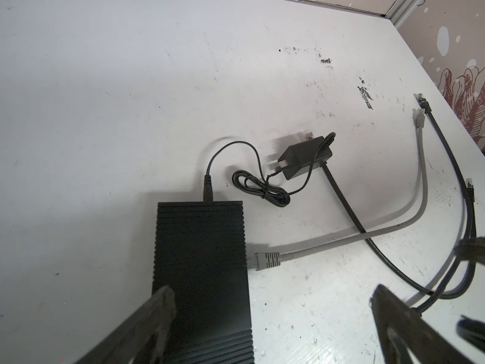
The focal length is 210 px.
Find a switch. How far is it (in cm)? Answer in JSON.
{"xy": [202, 267], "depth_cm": 14.8}
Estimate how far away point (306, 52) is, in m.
0.348
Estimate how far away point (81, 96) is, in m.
0.186
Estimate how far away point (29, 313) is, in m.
0.126
